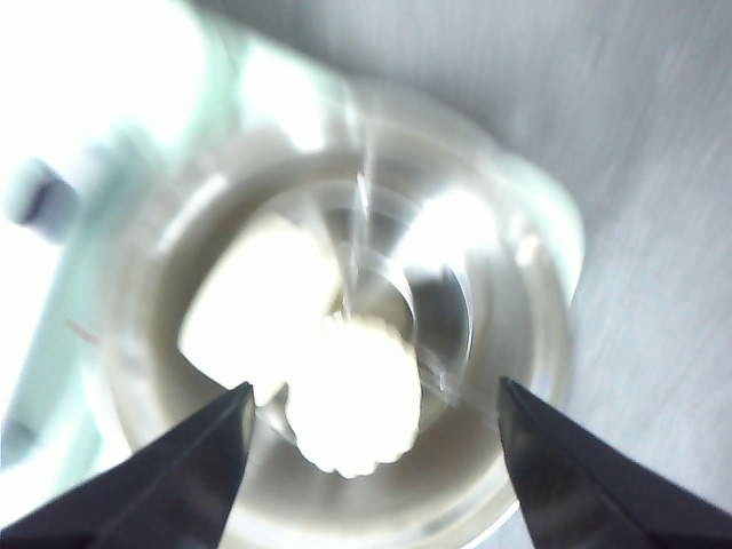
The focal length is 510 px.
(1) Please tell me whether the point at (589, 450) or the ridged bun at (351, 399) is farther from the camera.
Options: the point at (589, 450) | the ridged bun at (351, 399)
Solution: the ridged bun at (351, 399)
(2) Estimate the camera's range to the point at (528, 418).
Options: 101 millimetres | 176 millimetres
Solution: 101 millimetres
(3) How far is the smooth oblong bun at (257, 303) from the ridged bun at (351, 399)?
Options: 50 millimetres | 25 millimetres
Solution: 50 millimetres
